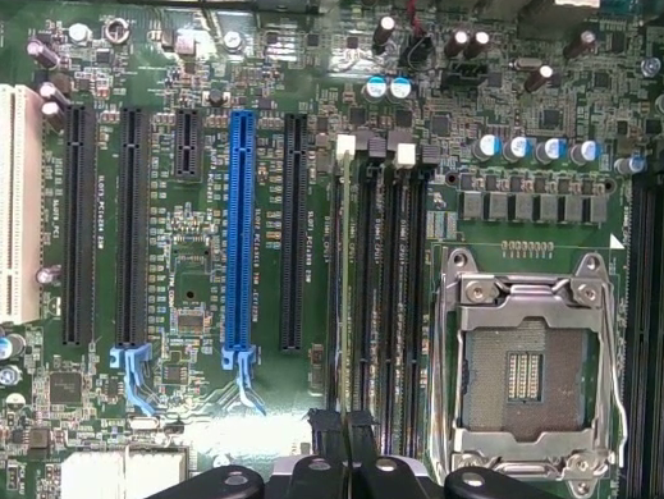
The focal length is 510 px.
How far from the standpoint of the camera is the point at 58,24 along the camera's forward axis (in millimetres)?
194

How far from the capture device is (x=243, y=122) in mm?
192

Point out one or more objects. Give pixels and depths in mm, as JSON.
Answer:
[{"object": "slot bank", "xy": [380, 301], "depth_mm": 202}, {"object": "green board", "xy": [193, 230], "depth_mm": 198}]

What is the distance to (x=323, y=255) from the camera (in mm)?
202

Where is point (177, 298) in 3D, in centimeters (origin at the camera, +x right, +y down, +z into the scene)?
(-6.1, 1.9, 19.7)

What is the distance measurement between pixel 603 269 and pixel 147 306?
187 millimetres

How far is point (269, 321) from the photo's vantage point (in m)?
0.200

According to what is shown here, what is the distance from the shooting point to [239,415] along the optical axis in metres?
0.198

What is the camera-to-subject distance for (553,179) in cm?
21.0

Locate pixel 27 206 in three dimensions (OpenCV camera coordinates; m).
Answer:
(-0.113, -0.016, 0.184)

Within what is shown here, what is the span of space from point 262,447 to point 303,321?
2.10 inches

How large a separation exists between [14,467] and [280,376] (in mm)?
110

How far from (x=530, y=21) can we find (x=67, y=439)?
0.246m

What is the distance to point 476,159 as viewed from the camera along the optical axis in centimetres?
20.7

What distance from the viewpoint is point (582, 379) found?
0.207 metres
